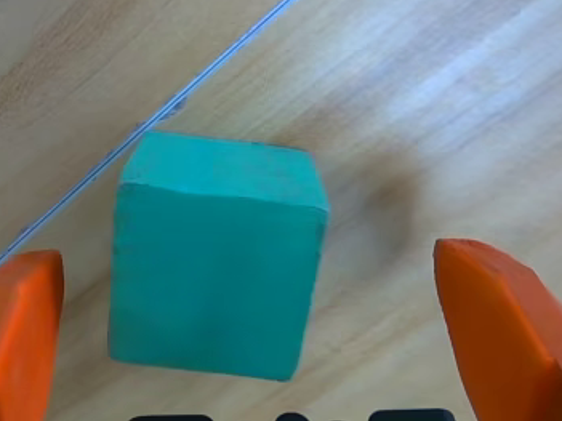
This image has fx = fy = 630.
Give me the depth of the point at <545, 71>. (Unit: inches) Approximately 6 inches
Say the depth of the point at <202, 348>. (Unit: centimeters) Approximately 13 centimeters
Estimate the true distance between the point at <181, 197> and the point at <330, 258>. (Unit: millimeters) Approximately 63 millimeters
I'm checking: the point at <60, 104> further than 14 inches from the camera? No
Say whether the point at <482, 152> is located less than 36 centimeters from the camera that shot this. Yes
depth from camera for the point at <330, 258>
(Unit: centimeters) Approximately 17 centimeters
